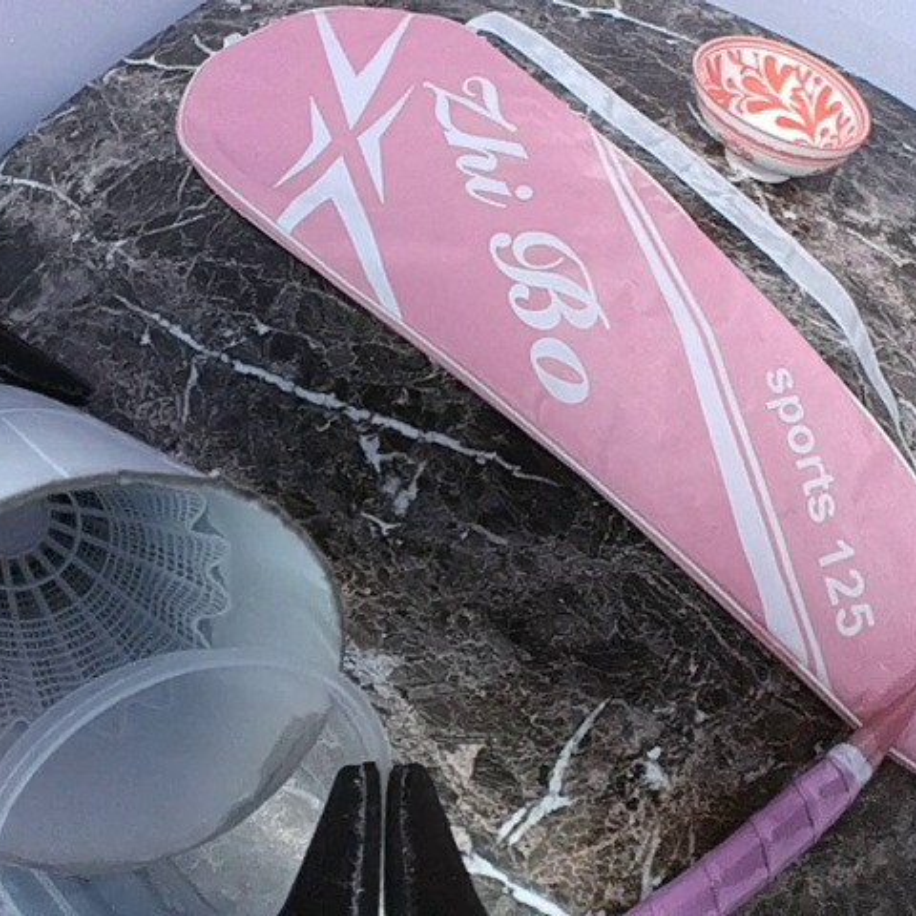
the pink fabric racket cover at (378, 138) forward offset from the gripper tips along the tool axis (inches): 15
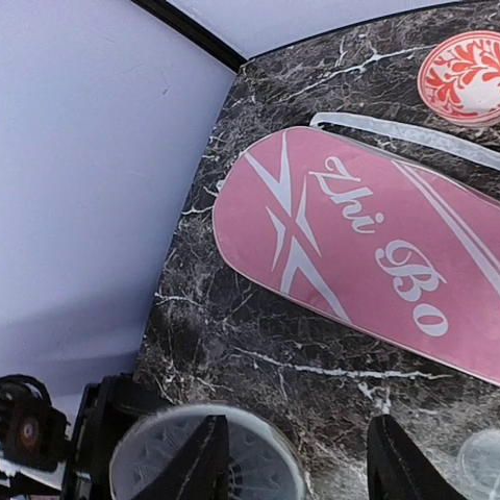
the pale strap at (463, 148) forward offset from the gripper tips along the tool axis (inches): 11
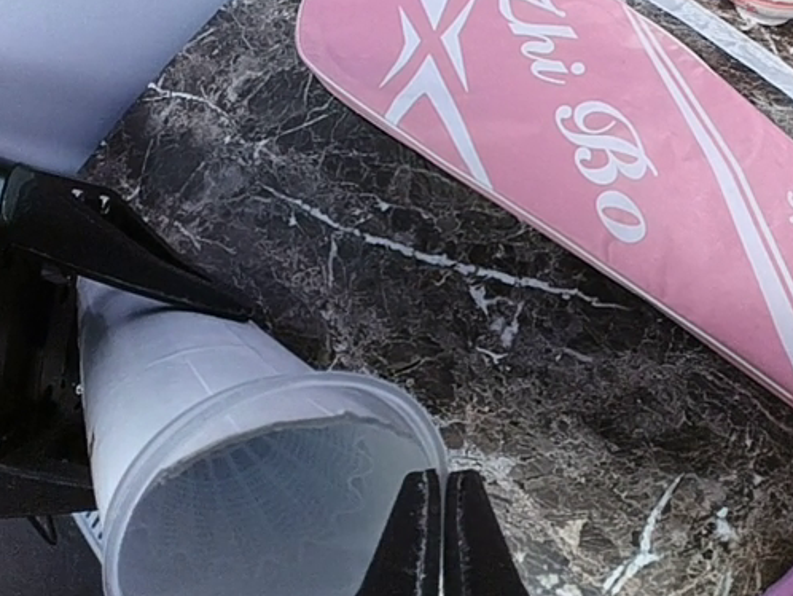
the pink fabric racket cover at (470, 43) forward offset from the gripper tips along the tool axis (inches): 14
